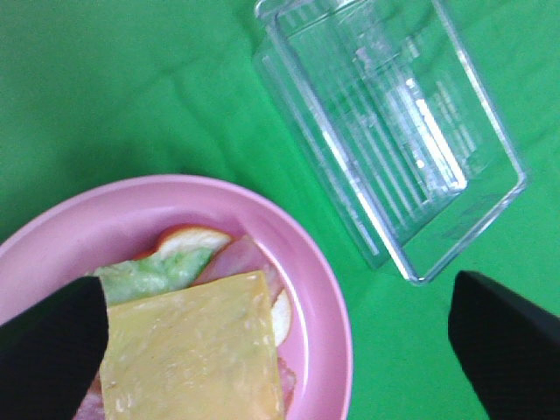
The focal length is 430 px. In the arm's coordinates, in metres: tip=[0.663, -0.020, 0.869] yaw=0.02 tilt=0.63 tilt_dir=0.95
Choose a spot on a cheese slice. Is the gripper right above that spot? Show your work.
Cheese slice: pixel (191, 352)
Going straight down, the gripper lands at: (184, 275)
Error right in the image ≈ 0.003 m
Error up in the image ≈ -0.037 m
Image right, in the arm's axes = (cos(yaw), sin(yaw)) = (cos(0.02), sin(0.02)) = (1.000, 0.020)
Image up, in the arm's axes = (-sin(yaw), cos(yaw)) = (-0.020, 1.000)
Move = error right * image right + error up * image up = 0.003 * (1.000, 0.020) + (-0.037) * (-0.020, 1.000) = (0.004, -0.037) m
Goal = tip + move = (0.663, -0.020) + (0.004, -0.037) = (0.667, -0.057) m
Distance to move = sqrt(0.004^2 + (-0.037)^2) = 0.037 m
Lined up (within 0.02 m)? 0.037 >= 0.02, so no
